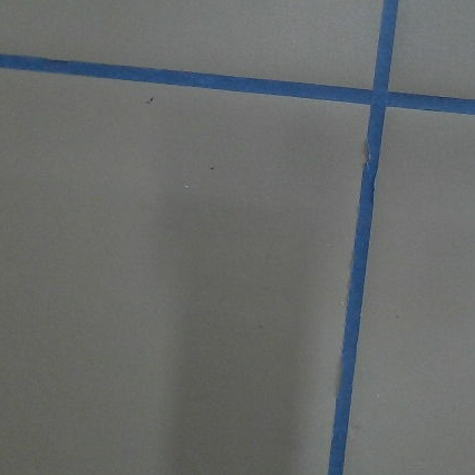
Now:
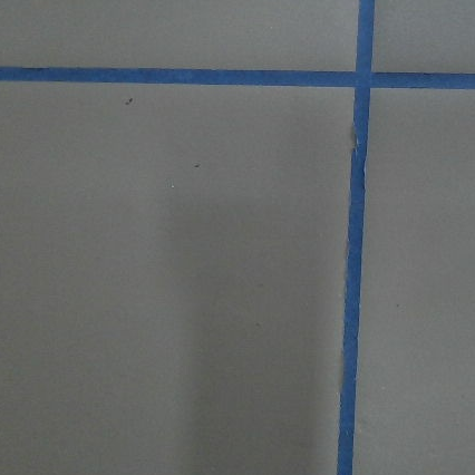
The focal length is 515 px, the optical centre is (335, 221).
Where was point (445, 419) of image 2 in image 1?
[435, 429]
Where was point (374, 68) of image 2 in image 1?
[390, 88]
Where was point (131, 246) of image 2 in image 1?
[140, 242]
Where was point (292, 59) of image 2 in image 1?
[312, 73]
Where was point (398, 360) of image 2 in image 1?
[394, 370]
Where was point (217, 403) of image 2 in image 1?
[215, 400]
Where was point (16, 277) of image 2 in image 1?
[23, 264]
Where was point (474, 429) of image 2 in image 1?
[462, 441]
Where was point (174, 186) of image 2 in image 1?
[188, 187]
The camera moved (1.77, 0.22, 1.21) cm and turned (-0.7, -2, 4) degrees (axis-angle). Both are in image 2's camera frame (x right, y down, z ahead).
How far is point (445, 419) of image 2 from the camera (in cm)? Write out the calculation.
In image 1: (435, 429)
Lens distortion: small
With the camera's turn undone = (435, 429) rotated by (0.7, 2, -4) degrees = (467, 415)
Disparity in x = 467 - 445 = 22 px
Pixels from centre = 467 - 335 = 132 px
Depth = (focal length * move right - pixels from centre * move ahead) / disparity = (515 * 1.77 - 132 * 1.21) / 22 = (911.55 - 159.72) / 22 = 751.83 / 22 = 34.2 cm
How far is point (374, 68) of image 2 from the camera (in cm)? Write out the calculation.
In image 1: (390, 88)
Lens distortion: small
With the camera's turn undone = (390, 88) rotated by (0.7, 2, -4) degrees = (399, 77)
Disparity in x = 399 - 374 = 25 px
Pixels from centre = 399 - 335 = 64 px
Depth = (focal length * move right - pixels from centre * move ahead) / disparity = (515 * 1.77 - 64 * 1.21) / 25 = (911.55 - 77.44) / 25 = 834.11 / 25 = 33.4 cm
